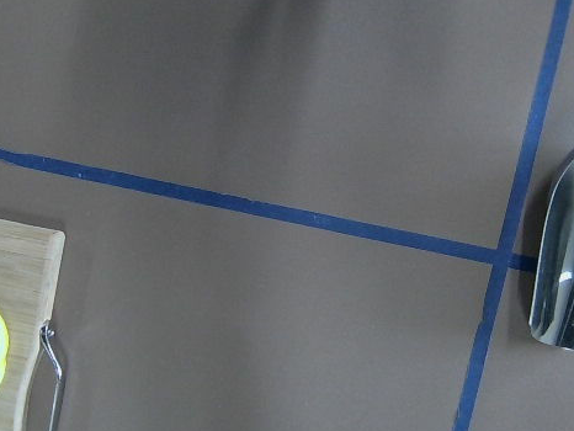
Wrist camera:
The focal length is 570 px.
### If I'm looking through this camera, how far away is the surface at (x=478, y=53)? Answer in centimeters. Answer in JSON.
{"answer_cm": 38.2}

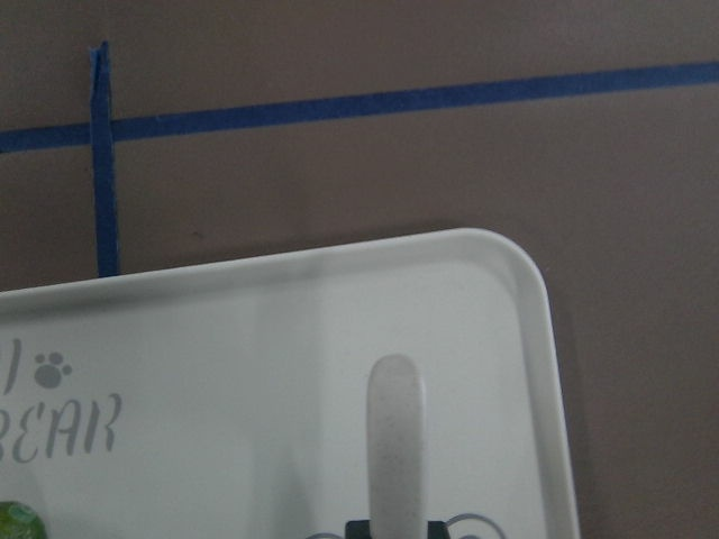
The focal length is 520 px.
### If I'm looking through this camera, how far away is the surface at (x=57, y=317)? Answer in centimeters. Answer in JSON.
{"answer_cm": 22.5}

